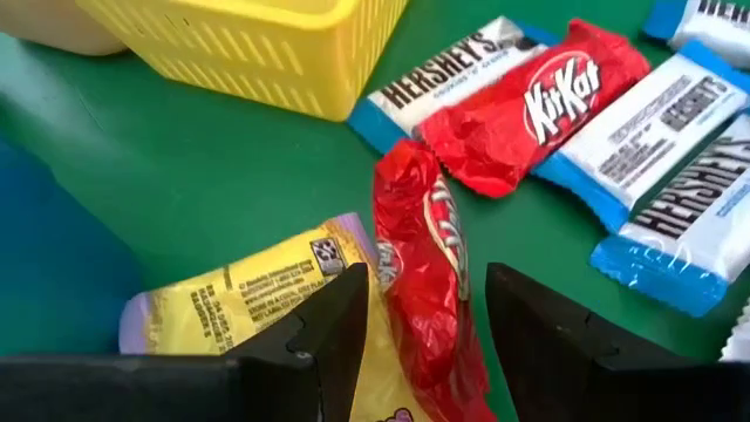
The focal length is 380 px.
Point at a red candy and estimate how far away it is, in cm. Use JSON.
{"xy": [493, 135], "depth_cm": 12.8}
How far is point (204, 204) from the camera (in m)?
0.139
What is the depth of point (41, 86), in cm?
17.1
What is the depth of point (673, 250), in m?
0.109
